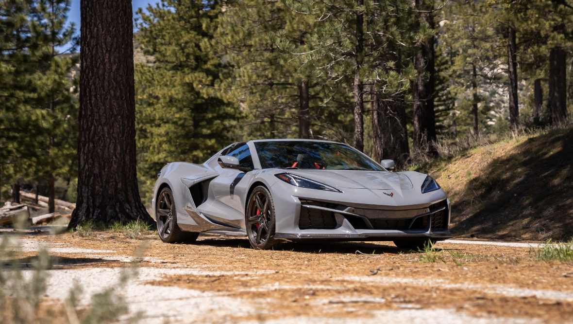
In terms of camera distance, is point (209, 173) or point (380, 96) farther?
point (380, 96)

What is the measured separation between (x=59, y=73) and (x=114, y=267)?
17.7m

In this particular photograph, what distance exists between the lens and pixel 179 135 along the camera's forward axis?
34.3 meters

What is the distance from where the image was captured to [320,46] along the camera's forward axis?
520 inches

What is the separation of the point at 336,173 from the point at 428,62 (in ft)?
36.3

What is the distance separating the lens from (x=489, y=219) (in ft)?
36.9

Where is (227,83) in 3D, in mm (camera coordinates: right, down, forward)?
(-2246, -2985, 22594)

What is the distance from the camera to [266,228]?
6.38m

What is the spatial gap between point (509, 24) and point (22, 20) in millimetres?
17063

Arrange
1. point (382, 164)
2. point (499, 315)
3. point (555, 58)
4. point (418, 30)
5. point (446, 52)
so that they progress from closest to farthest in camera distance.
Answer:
1. point (499, 315)
2. point (382, 164)
3. point (418, 30)
4. point (555, 58)
5. point (446, 52)

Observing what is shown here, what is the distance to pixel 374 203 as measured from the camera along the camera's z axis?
605 centimetres

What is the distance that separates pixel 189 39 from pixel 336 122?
901 centimetres

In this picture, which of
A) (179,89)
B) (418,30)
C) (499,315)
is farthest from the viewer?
(179,89)

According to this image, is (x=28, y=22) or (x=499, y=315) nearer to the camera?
(x=499, y=315)

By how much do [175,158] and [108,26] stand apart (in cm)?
2527

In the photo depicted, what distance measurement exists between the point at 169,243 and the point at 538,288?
5.53m

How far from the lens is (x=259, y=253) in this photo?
6.05m

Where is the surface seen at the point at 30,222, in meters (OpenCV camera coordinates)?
(-6.67, 1.58, 15.49)

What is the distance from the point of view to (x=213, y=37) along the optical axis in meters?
29.1

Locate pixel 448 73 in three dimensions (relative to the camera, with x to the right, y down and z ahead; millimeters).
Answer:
(11953, -6541, 43812)

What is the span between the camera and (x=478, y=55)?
1512 inches

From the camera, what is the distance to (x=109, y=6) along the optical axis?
388 inches

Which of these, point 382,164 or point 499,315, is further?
point 382,164
